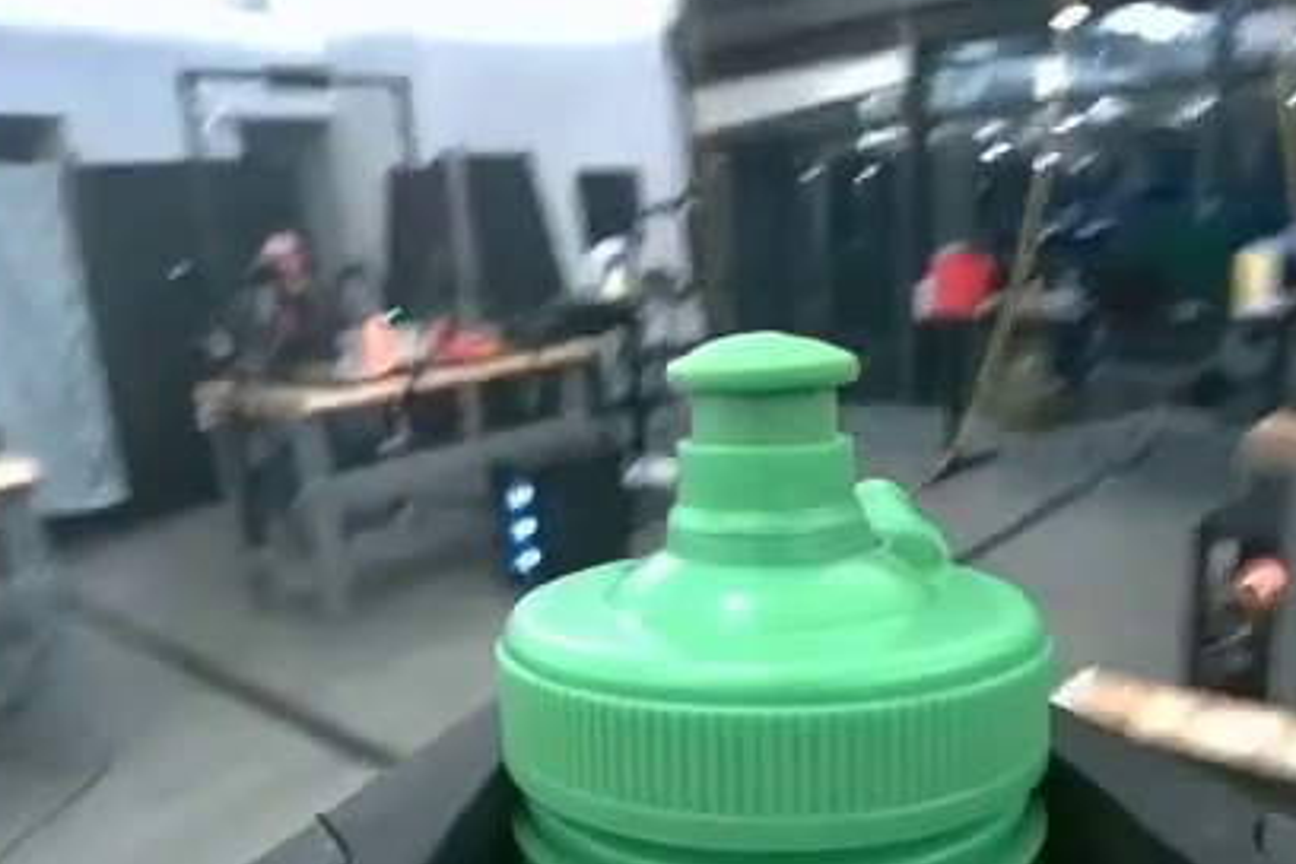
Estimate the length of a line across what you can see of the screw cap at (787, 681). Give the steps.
Real size ~ 4.4 cm
Edges: (500, 681), (1053, 681)
Apparent size = 1053 - 500 = 553 px
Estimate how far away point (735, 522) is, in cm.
8.3
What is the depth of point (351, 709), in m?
2.915
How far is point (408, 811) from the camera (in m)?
0.076
